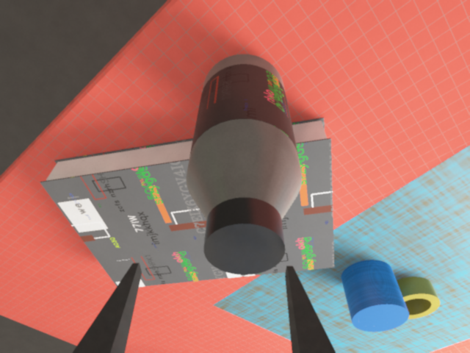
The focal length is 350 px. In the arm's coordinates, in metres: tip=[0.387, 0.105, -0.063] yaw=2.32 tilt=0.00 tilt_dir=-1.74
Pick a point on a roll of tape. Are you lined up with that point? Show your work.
Roll of tape: at (418, 290)
Spot straight below the gripper: (214, 254)
Gap right in the picture ≈ 0.184 m
Gap up in the picture ≈ -0.193 m
Picture right, in the arm's axes = (cos(yaw), sin(yaw)) = (cos(2.32), sin(2.32)) = (-0.681, 0.732)
Picture up, in the arm's axes = (-sin(yaw), cos(yaw)) = (-0.732, -0.681)
Move = gap right × picture right + gap up × picture up = 0.184 × (-0.681, 0.732) + (-0.193) × (-0.732, -0.681) = (0.016, 0.266) m
New position = tip + move = (0.387, 0.105) + (0.016, 0.266) = (0.403, 0.371) m
Length of the move = √(0.016² + 0.266²) = 0.266 m
Lined up (within 0.02 m)? 0.266 ≥ 0.02, so no
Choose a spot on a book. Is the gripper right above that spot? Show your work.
Book: at (165, 220)
Spot straight below the gripper: (214, 254)
Gap right in the picture ≈ -0.046 m
Gap up in the picture ≈ -0.089 m (measured parallel to the ground, though from here the point appears above the landing spot)
Picture right, in the arm's axes = (cos(yaw), sin(yaw)) = (cos(2.32), sin(2.32)) = (-0.681, 0.732)
Picture up, in the arm's axes = (-sin(yaw), cos(yaw)) = (-0.732, -0.681)
Move = gap right × picture right + gap up × picture up = -0.046 × (-0.681, 0.732) + (-0.089) × (-0.732, -0.681) = (0.096, 0.027) m
New position = tip + move = (0.387, 0.105) + (0.096, 0.027) = (0.483, 0.132) m
Length of the move = √(0.096² + 0.027²) = 0.100 m
Lined up (within 0.02 m)? 0.100 ≥ 0.02, so no
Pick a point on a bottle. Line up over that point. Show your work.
Bottle: at (244, 165)
Spot straight below the gripper: (214, 254)
Gap right in the picture ≈ 0.011 m
Gap up in the picture ≈ 0.022 m
Picture right, in the arm's axes = (cos(yaw), sin(yaw)) = (cos(2.32), sin(2.32)) = (-0.681, 0.732)
Picture up, in the arm's axes = (-sin(yaw), cos(yaw)) = (-0.732, -0.681)
Move = gap right × picture right + gap up × picture up = 0.011 × (-0.681, 0.732) + 0.022 × (-0.732, -0.681) = (-0.024, -0.007) m
New position = tip + move = (0.387, 0.105) + (-0.024, -0.007) = (0.363, 0.098) m
Length of the move = √((-0.024)² + (-0.007)²) = 0.025 m
Already lined up (within 0.02 m)? 0.025 ≥ 0.02, so no
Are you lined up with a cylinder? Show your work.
Cylinder: at (374, 296)
Spot straight below the gripper: (214, 254)
Gap right in the picture ≈ 0.129 m
Gap up in the picture ≈ -0.169 m
Picture right, in the arm's axes = (cos(yaw), sin(yaw)) = (cos(2.32), sin(2.32)) = (-0.681, 0.732)
Picture up, in the arm's axes = (-sin(yaw), cos(yaw)) = (-0.732, -0.681)
Move = gap right × picture right + gap up × picture up = 0.129 × (-0.681, 0.732) + (-0.169) × (-0.732, -0.681) = (0.036, 0.210) m
New position = tip + move = (0.387, 0.105) + (0.036, 0.210) = (0.423, 0.315) m
Length of the move = √(0.036² + 0.210²) = 0.213 m
Lined up (within 0.02 m)? 0.213 ≥ 0.02, so no
